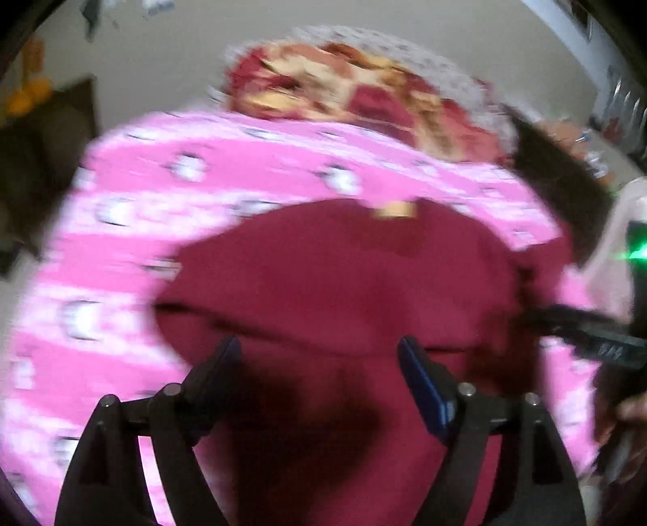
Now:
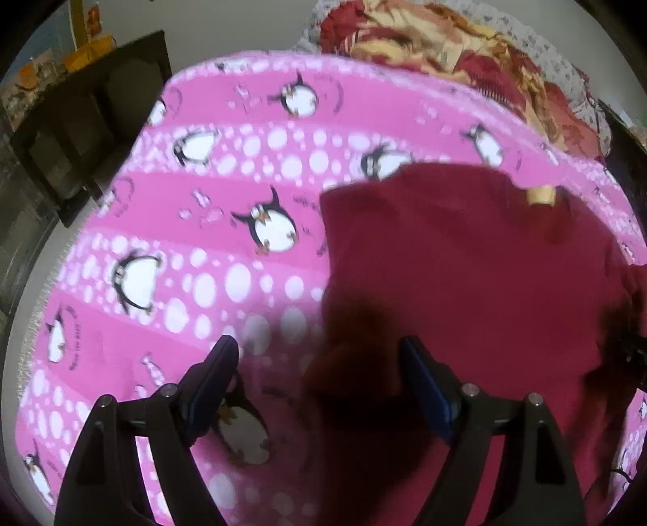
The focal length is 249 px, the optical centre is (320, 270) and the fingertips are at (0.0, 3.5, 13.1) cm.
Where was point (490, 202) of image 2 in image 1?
[339, 226]
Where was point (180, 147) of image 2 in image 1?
[99, 212]
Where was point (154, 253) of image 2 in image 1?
[91, 298]
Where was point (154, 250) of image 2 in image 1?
[91, 296]
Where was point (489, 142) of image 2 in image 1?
[345, 175]
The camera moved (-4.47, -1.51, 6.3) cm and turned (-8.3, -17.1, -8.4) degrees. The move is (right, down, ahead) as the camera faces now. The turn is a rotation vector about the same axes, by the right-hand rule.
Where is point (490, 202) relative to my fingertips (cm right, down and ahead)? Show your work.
In image 1: (339, 226)
Lens distortion: too large to triangulate
Depth by eye: about 17.4 cm
Right of the camera: about 14.9 cm
Down from the camera: about -5.9 cm
Offset = (right, down, depth) - fingertips = (14.9, -5.9, 17.4) - (0.0, 3.5, 13.1) = (14.9, -9.4, 4.3) cm
Between the fingers? no
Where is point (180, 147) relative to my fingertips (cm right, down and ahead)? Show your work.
In image 1: (99, 212)
Lens distortion: too large to triangulate
Depth by eye: about 20.6 cm
Right of the camera: about -14.6 cm
Down from the camera: about -12.8 cm
Offset = (right, down, depth) - fingertips = (-14.6, -12.8, 20.6) - (0.0, 3.5, 13.1) = (-14.6, -16.3, 7.5) cm
Between the fingers? no
